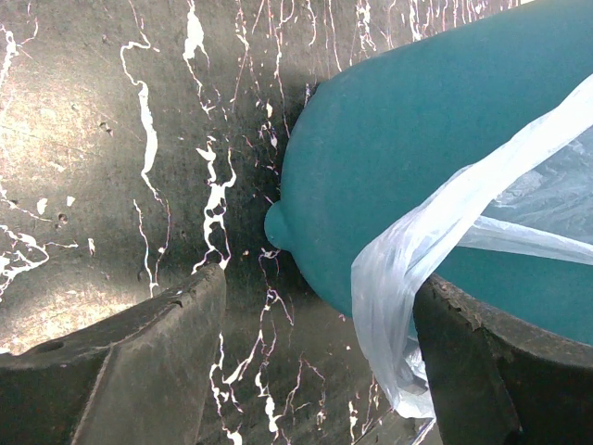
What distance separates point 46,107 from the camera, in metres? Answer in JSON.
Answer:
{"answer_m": 0.19}
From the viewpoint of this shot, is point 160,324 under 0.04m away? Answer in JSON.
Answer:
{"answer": false}
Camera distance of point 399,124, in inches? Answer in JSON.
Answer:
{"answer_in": 8}
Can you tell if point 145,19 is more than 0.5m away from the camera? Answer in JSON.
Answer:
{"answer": false}
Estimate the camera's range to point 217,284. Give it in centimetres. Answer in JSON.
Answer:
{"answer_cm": 14}
